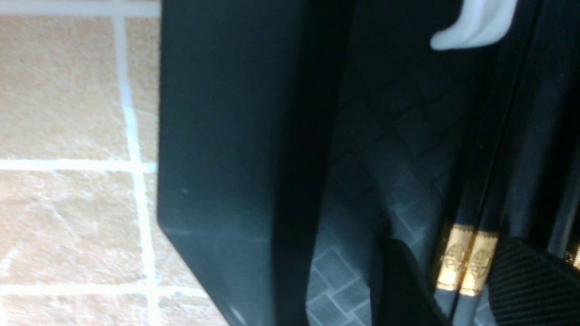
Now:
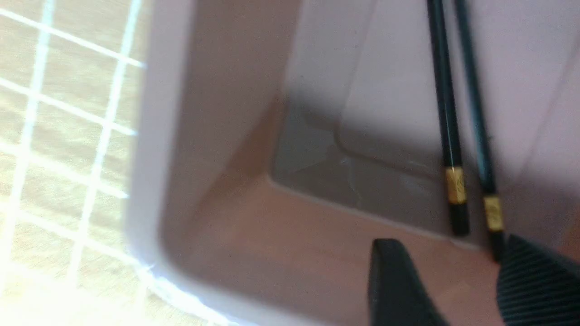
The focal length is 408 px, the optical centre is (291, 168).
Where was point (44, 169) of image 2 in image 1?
out of view
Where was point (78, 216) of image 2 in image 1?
out of view
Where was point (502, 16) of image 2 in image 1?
out of view
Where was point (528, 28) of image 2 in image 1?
out of view
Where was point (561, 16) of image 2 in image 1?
out of view
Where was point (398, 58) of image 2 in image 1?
out of view
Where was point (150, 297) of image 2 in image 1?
out of view
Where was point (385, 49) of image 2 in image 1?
out of view
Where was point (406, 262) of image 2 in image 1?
on the gripper
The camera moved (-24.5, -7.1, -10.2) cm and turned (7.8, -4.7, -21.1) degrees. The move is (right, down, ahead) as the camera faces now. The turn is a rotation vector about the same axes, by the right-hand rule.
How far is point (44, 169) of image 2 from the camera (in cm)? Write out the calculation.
In image 1: out of view, so can't triangulate
Estimated depth: about 24.6 cm
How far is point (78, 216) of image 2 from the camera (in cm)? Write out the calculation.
In image 1: out of view, so can't triangulate
Estimated depth: about 25.1 cm
